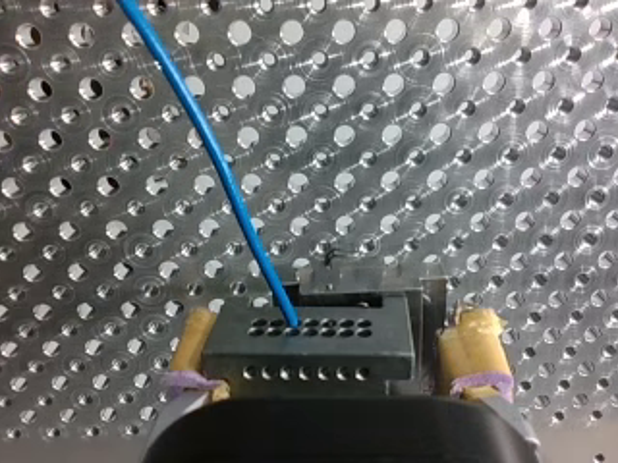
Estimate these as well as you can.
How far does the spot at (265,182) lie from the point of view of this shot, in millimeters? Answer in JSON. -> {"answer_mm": 249}
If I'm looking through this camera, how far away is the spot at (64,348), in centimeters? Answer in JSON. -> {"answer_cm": 28.2}
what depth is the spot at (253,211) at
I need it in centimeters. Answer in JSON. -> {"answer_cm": 25.4}
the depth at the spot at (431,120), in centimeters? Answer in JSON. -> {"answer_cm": 23.8}
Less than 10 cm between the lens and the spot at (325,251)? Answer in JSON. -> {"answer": false}
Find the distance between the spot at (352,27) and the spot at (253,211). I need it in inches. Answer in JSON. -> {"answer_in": 3.4}
